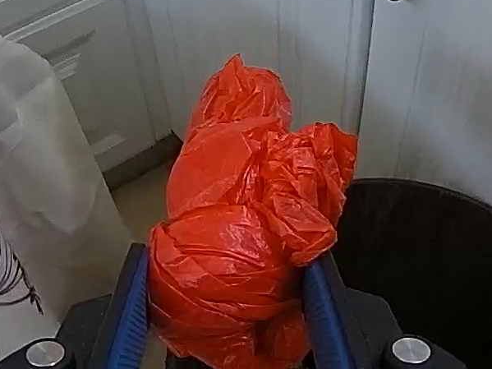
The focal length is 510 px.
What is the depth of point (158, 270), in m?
0.106
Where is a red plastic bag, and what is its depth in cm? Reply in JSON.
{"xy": [253, 197], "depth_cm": 11.2}
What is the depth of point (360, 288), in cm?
39.1
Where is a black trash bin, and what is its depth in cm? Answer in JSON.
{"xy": [463, 275], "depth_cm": 34.9}
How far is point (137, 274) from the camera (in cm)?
10.3
